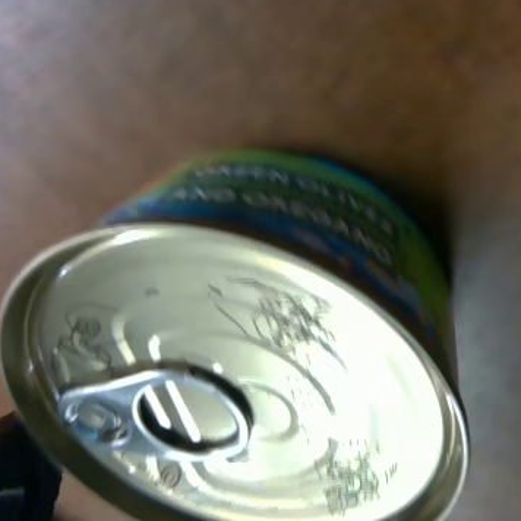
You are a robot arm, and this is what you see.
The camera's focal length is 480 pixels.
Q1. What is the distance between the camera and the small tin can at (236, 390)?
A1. 2.8 in

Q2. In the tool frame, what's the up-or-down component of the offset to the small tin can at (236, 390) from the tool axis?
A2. 0.9 in up

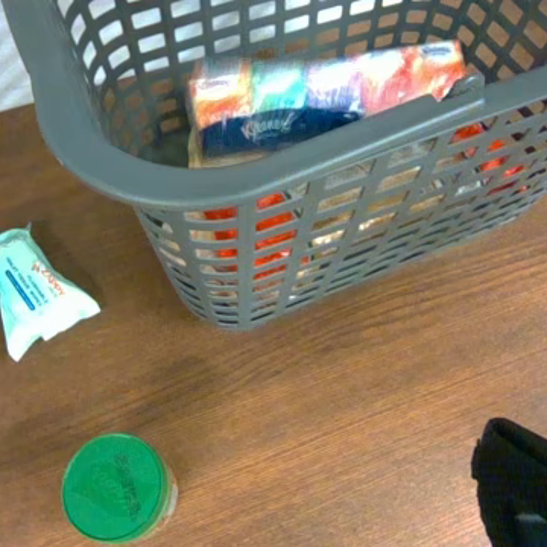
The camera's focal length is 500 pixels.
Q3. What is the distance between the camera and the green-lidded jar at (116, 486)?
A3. 12.5 in

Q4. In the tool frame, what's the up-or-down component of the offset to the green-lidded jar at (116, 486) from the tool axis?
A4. 7.5 in down

